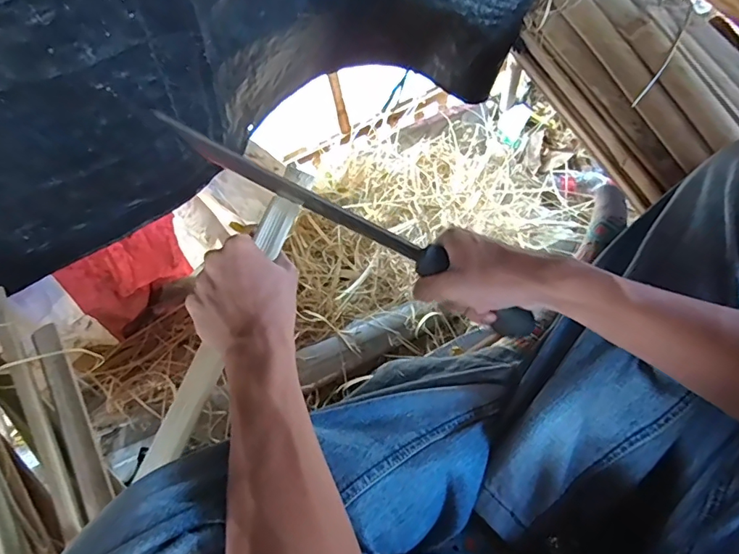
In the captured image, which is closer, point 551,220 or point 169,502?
point 169,502

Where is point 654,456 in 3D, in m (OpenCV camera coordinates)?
(0.233, 0.146, 0.386)

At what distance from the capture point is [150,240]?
2.462ft

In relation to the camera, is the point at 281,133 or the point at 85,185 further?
the point at 281,133

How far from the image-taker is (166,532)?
0.942ft

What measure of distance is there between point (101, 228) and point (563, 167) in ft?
3.541

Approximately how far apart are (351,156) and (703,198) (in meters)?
0.791

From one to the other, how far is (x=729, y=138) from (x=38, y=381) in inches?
31.51

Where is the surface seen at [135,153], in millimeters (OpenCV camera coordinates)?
(-273, -145, 554)

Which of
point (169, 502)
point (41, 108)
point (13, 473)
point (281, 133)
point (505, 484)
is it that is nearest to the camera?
point (169, 502)

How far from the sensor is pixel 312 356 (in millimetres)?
978

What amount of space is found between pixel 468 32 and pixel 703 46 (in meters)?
0.274

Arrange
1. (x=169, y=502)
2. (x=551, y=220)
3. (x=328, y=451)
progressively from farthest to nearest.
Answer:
(x=551, y=220) → (x=328, y=451) → (x=169, y=502)

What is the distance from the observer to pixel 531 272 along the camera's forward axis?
383 mm

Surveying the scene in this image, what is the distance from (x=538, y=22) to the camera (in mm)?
599

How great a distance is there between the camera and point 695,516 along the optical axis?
0.365m

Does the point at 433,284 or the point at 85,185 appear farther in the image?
the point at 85,185

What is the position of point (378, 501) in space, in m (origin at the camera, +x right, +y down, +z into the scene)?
(0.006, 0.164, 0.346)

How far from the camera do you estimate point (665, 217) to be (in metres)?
0.434

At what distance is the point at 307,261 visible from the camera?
1.049 meters

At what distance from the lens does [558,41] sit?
589 mm

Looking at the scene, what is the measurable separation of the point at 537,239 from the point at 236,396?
89.1cm

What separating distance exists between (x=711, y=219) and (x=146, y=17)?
1.702 ft
